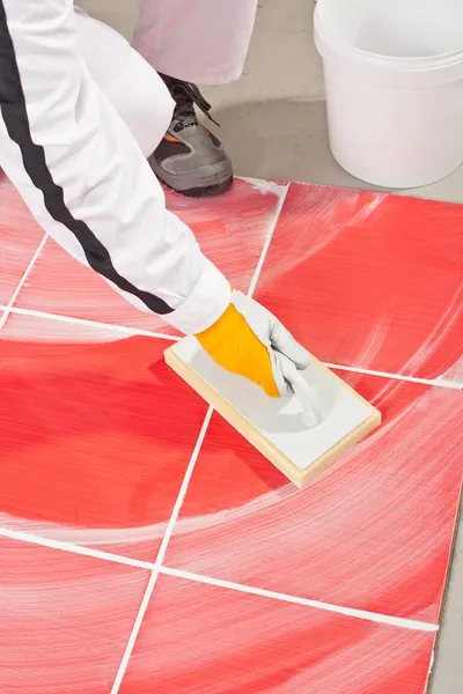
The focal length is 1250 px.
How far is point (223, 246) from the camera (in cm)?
206.9
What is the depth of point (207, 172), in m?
2.135
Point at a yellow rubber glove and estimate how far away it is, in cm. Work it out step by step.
Pixel: (256, 347)
Endpoints: (219, 318), (303, 385)
Span in the image = sqrt((303 - 219)**2 + (385 - 318)**2) = 107 px
Actual span ~ 14.3 cm
Distance = focal length * actual span / span in the image = 1250 * 14.3 / 107 = 167.1 cm
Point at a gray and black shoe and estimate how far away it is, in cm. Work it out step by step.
Pixel: (191, 148)
Endpoints: (177, 80), (200, 197)
Span in the image = sqrt((200 - 177)**2 + (197 - 80)**2) = 119 px
Actual span ~ 20.5 cm
Distance = focal length * actual span / span in the image = 1250 * 20.5 / 119 = 215.3 cm
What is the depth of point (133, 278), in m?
1.515
